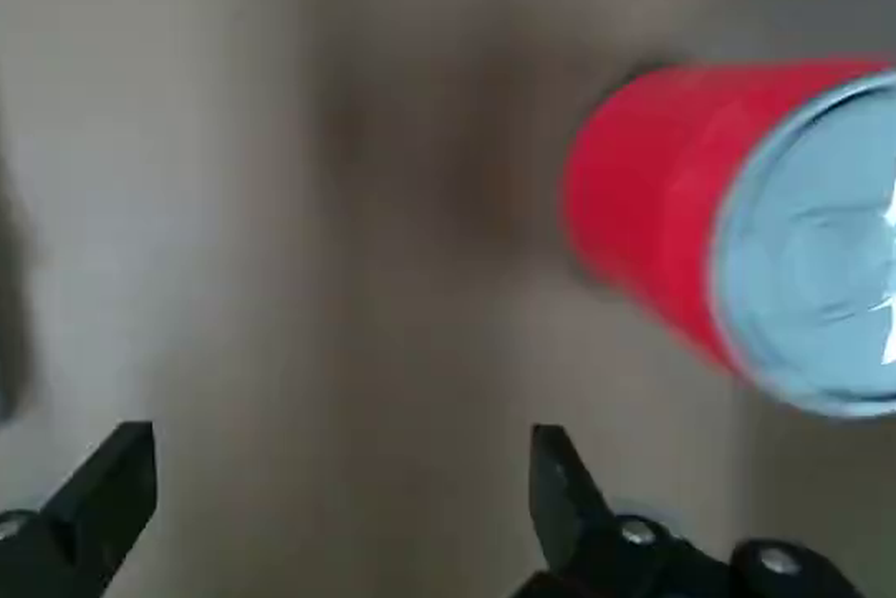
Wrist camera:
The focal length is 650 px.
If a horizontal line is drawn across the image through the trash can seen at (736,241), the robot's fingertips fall below it.
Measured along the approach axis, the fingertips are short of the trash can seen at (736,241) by 0.151 m.
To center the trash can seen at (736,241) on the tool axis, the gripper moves 0.173 m to the right and 0.025 m up.
